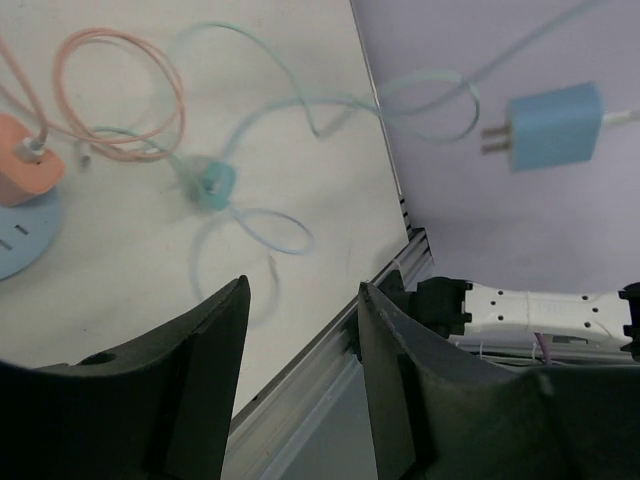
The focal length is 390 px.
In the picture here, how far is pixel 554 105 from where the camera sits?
21.2cm

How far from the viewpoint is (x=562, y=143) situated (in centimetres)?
21.9

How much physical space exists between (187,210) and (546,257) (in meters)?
0.704

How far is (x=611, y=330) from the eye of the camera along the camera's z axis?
473 mm

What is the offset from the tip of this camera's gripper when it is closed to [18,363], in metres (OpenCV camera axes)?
(-0.191, 0.062, 0.104)

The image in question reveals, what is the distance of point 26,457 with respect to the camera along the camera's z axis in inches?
1.69

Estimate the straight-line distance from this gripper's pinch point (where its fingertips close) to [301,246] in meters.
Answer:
0.366

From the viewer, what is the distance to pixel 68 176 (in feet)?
0.954

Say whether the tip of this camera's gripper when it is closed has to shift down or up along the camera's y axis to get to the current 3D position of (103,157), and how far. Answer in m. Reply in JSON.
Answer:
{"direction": "up", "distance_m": 0.086}

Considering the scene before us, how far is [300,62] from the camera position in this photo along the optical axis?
0.556m

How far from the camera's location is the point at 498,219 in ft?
2.601

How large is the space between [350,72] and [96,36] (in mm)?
448

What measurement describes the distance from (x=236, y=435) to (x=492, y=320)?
1.153 ft

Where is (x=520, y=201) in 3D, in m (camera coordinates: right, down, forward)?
(0.393, -0.080, 0.758)

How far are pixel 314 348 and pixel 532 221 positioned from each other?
20.59 inches

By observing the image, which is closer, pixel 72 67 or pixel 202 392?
pixel 202 392

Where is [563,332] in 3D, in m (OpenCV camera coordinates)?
(0.314, 0.115, 0.497)

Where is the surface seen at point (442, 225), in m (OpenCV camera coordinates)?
(0.272, -0.037, 0.858)

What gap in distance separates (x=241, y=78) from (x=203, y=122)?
91mm

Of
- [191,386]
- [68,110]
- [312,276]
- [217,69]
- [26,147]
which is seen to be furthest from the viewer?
[312,276]

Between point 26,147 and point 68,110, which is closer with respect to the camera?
point 26,147

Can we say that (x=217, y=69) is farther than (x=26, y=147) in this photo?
Yes

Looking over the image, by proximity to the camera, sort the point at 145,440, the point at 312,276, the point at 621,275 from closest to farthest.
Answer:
the point at 145,440 → the point at 312,276 → the point at 621,275

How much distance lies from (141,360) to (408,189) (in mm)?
839

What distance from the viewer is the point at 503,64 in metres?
0.690

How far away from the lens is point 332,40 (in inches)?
25.16

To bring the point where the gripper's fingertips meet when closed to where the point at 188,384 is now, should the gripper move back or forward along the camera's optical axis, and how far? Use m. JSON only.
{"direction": "back", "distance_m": 0.066}
